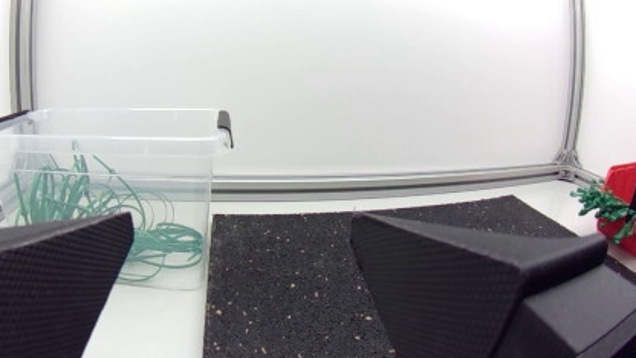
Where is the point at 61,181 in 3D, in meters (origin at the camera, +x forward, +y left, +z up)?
(0.270, 0.244, -0.010)

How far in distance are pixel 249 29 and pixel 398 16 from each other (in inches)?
11.54

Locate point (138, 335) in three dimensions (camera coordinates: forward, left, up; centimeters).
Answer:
(26.7, 15.5, -15.2)

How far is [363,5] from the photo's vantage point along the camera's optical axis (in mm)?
591

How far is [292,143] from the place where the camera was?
0.65 metres

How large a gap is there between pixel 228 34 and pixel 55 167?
0.39m

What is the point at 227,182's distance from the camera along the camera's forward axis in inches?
23.32

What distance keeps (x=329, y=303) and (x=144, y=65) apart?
488 mm

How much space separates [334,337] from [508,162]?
72.7 centimetres

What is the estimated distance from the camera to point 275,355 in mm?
267

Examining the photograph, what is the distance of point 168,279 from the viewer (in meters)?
0.34

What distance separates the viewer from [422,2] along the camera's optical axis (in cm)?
61.9

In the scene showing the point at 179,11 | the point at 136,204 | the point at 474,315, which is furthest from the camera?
the point at 179,11

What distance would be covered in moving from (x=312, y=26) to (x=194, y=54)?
8.57 inches

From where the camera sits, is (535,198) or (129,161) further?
(535,198)

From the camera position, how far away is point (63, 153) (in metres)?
0.26

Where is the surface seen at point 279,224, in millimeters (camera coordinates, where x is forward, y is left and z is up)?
(506, 56, -67)

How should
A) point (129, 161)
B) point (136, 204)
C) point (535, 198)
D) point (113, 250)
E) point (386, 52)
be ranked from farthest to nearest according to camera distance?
point (535, 198), point (386, 52), point (136, 204), point (129, 161), point (113, 250)

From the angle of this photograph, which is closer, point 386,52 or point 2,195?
point 2,195

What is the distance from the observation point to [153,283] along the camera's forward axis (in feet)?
1.11

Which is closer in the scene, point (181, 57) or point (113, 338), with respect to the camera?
point (113, 338)

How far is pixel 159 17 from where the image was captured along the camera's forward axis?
1.656ft

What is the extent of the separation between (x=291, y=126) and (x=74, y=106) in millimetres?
414
